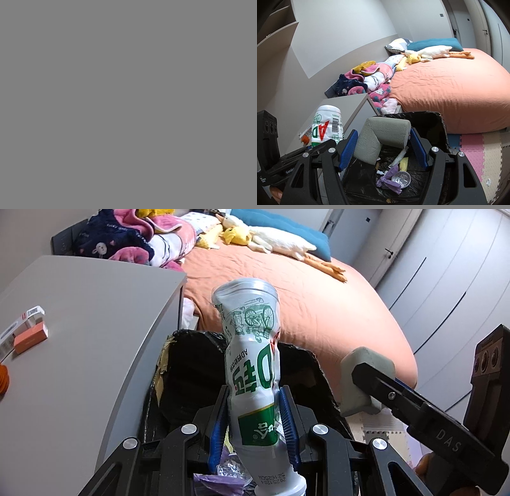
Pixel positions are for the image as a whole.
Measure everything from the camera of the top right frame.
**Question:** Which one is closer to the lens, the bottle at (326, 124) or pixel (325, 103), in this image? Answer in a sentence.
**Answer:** Of the bottle at (326, 124) and pixel (325, 103), the one in front from the camera's view is the bottle at (326, 124).

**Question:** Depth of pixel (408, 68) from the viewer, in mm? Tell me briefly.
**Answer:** Looking through the camera, pixel (408, 68) is about 1150 mm away.

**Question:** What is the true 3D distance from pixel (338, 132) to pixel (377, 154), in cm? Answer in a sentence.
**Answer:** A string stretched from pixel (338, 132) to pixel (377, 154) would measure 10 cm.

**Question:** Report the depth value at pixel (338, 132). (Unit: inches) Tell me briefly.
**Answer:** The z-distance from the camera to pixel (338, 132) is 6 in.

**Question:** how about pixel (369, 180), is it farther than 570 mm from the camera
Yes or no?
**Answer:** No.

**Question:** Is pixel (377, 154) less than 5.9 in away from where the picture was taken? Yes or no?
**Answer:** Yes.

